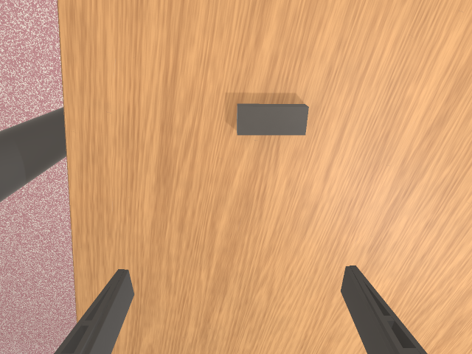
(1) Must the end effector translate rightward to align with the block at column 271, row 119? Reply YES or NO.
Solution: YES.
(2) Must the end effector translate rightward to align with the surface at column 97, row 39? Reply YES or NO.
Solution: NO.
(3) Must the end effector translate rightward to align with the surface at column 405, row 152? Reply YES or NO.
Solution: YES.
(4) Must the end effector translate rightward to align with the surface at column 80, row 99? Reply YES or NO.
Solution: NO.
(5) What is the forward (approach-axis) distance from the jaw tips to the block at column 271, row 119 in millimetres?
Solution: 190 mm.
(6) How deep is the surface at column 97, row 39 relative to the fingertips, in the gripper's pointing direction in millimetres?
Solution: 203 mm.
